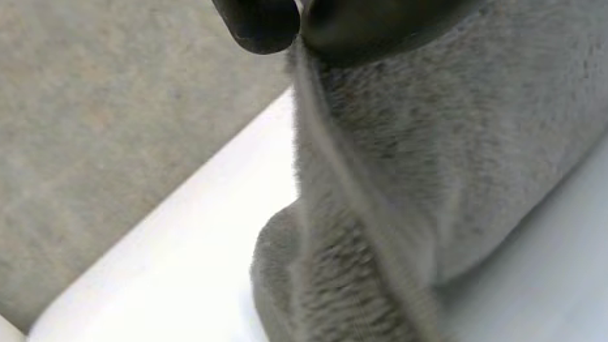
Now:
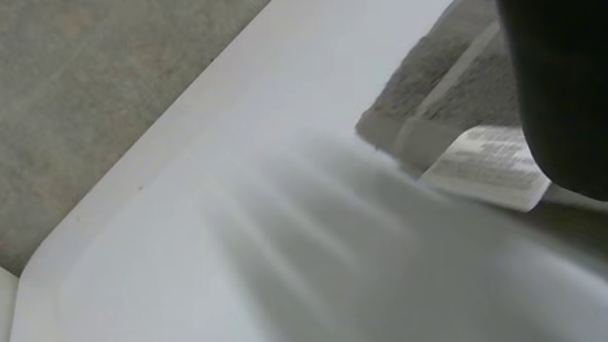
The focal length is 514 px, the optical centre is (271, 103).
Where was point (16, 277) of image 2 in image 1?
[24, 334]
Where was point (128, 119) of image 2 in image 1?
[135, 202]
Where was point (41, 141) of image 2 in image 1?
[60, 217]
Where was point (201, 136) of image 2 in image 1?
[197, 228]
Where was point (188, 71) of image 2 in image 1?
[189, 164]
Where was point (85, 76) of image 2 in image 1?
[103, 164]
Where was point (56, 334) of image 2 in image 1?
out of view
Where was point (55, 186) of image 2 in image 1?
[66, 256]
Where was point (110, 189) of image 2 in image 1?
[115, 264]
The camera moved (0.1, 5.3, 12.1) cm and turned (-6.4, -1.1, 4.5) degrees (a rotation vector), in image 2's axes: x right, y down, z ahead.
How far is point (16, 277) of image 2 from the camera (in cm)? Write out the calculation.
Match in image 1: (24, 334)
Lens distortion: small
Corrected for the turn = (24, 334) rotated by (6.4, 1.1, -4.5) degrees = (62, 283)
Shift in x = 62 - 16 = 46 px
Pixels from centre = 62 - 271 = -209 px
Depth = (focal length · move right - pixels from centre · move ahead) / shift = (514 · 0.1 - (-209) · 12.1) / 46 = (51.4 - (-2528.9)) / 46 = 2580.3 / 46 = 56.1 cm
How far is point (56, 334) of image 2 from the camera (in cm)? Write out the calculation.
Match in image 1: out of view, so can't triangulate
Depth ≈ 40.4 cm
